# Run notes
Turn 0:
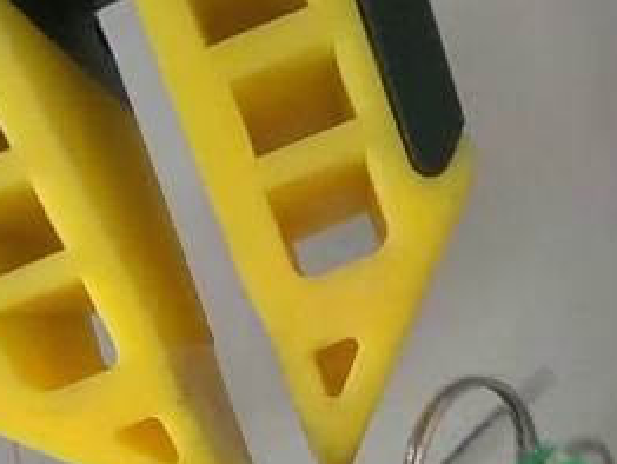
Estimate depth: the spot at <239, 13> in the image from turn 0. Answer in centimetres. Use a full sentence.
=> The range from the camera to the spot at <239, 13> in the image from turn 0 is 9.7 centimeters.
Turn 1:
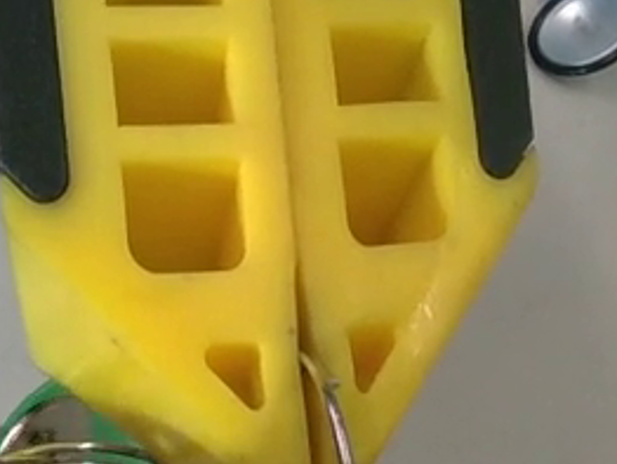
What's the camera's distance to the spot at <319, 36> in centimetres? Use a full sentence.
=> The range from the camera to the spot at <319, 36> is 8.7 centimeters.
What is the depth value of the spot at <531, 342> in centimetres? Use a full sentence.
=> The spot at <531, 342> appears at a camera distance of 28.0 centimeters.
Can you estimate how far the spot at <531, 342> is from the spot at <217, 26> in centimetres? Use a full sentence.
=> The distance from the spot at <217, 26> to the spot at <531, 342> is 21.6 centimeters.
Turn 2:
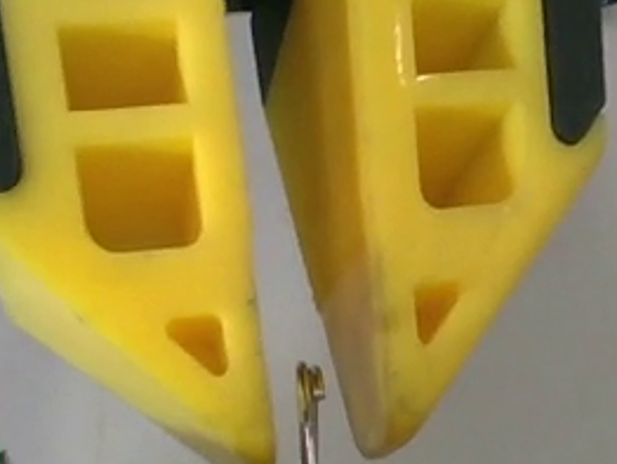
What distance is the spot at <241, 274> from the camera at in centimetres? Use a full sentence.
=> The range from the camera to the spot at <241, 274> is 8.5 centimeters.
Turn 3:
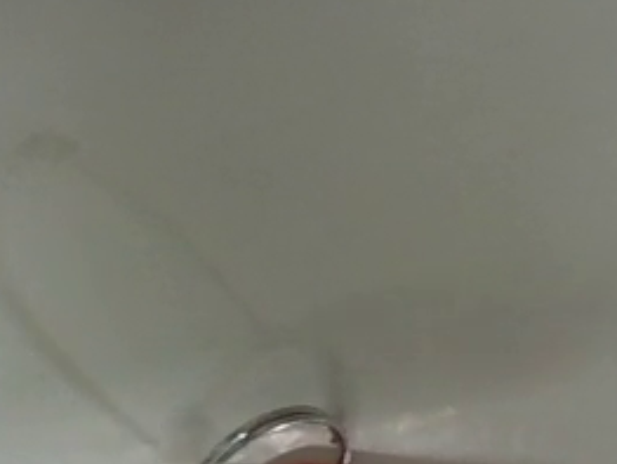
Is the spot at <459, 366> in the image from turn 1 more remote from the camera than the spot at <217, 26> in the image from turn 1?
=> Yes
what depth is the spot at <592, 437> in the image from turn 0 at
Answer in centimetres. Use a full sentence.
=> The distance between the lens and the spot at <592, 437> in the image from turn 0 is 26.5 centimeters.
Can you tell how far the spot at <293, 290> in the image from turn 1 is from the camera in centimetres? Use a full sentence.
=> Judging by eye, the spot at <293, 290> in the image from turn 1 is 8.2 centimeters from the camera.
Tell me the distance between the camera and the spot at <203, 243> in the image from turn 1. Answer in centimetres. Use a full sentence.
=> The camera is separated from the spot at <203, 243> in the image from turn 1 by 8.8 centimeters.
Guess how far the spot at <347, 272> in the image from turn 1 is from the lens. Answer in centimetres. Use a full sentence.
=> Along the camera's viewing axis, the spot at <347, 272> in the image from turn 1 is 8.4 centimeters out.
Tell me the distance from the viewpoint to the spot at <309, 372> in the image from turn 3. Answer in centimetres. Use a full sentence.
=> Seen from the camera, the spot at <309, 372> in the image from turn 3 lies at a depth of 12.0 centimeters.
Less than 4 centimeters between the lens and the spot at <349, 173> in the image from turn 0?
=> No
